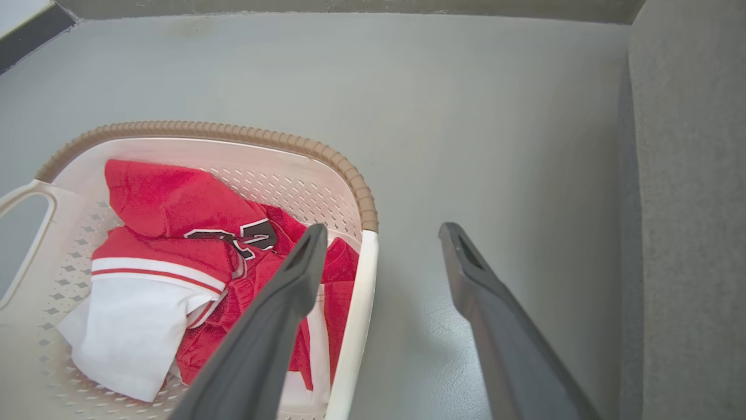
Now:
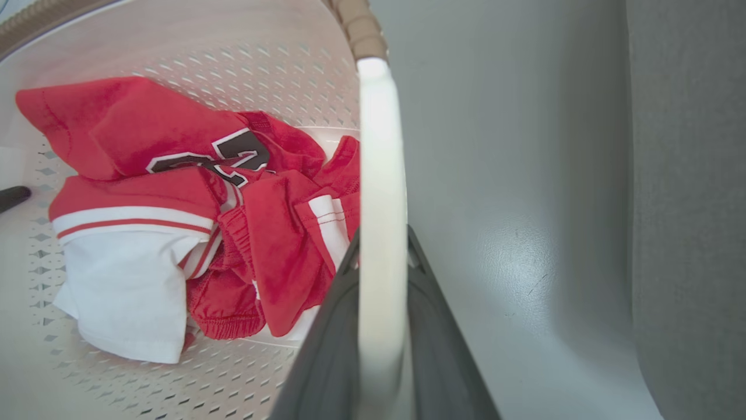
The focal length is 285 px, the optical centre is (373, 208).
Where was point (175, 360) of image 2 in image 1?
[150, 400]
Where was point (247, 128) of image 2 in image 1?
[267, 218]
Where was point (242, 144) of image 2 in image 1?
[261, 230]
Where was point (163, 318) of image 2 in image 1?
[156, 358]
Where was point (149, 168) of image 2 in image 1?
[186, 235]
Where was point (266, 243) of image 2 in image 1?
hidden
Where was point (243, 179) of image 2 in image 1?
[252, 255]
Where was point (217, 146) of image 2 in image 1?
[243, 228]
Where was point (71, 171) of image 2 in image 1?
[117, 221]
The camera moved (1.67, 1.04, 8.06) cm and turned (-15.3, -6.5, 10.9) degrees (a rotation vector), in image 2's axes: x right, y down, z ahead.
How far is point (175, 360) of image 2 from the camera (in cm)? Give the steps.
In image 1: (150, 400)
Lens distortion: too large to triangulate
Depth ≈ 20.7 cm
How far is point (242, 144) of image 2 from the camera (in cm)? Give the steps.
In image 1: (261, 230)
Lens distortion: small
With the camera's turn undone = (261, 230) rotated by (15.3, 6.5, -10.9) degrees = (295, 172)
Disparity in x = 295 - 242 = 53 px
Pixels from centre = 295 - 373 = -78 px
Depth = (focal length × move right - pixels from centre × move ahead) / disparity = (285 × 1.67 - (-78) × 8.06) / 53 = (475.95 - (-628.68)) / 53 = 1104.63 / 53 = 20.8 cm
